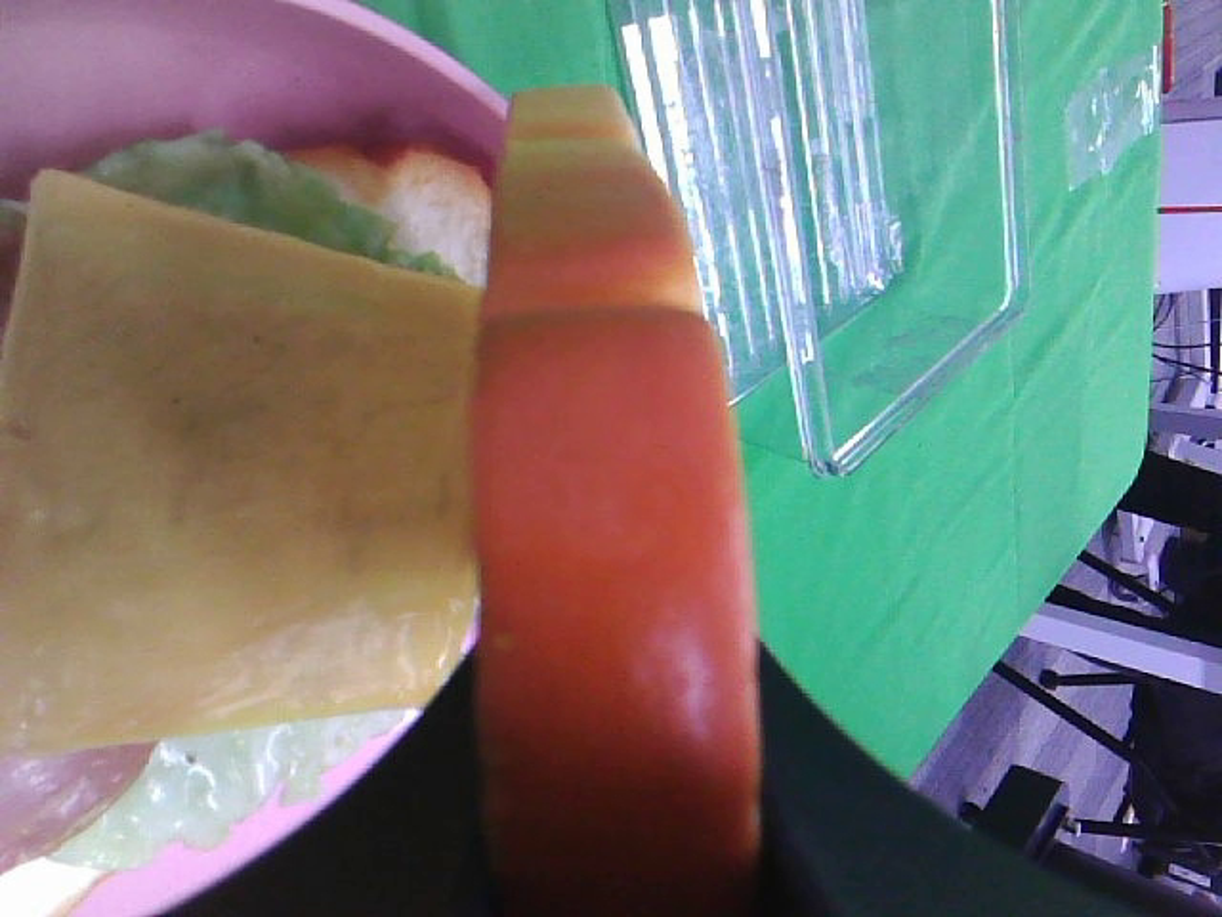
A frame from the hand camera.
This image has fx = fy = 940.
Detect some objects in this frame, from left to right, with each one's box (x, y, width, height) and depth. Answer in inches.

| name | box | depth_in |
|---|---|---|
| cheese slice | [0, 172, 477, 579] | 5.9 |
| pink plate | [0, 0, 506, 917] | 5.5 |
| green lettuce | [84, 132, 370, 145] | 6.0 |
| bread slice | [286, 143, 205, 142] | 7.0 |
| clear plastic container | [609, 0, 414, 474] | 12.7 |

